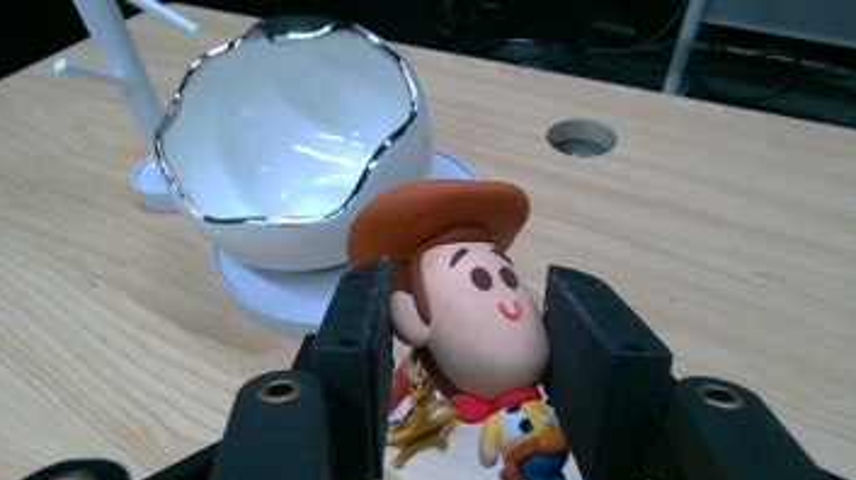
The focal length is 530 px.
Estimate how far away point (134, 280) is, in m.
0.32
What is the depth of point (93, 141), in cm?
42.8
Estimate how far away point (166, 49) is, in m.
0.54
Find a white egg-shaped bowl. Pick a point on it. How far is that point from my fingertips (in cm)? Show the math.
Where the fingertips would meet: at (467, 321), depth ~ 11.2 cm
White egg-shaped bowl: at (297, 132), depth ~ 32.3 cm
Forward = object depth - fingertip depth = 32.3 - 11.2 = 21.1 cm
Right of the fingertips ~ -8.8 cm
Down from the fingertips ~ -10.4 cm
Straight-line distance = sqrt(forward**2 + right**2 + down**2) = sqrt(21.1**2 + (-8.8)**2 + (-10.4)**2) = 25.1 cm
